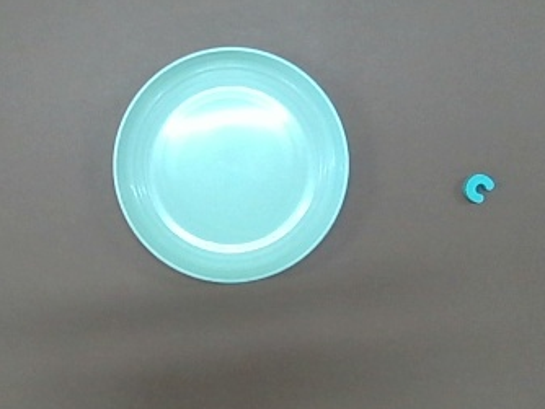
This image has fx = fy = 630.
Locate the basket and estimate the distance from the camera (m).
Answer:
I can't tell, because I don't see any basket.
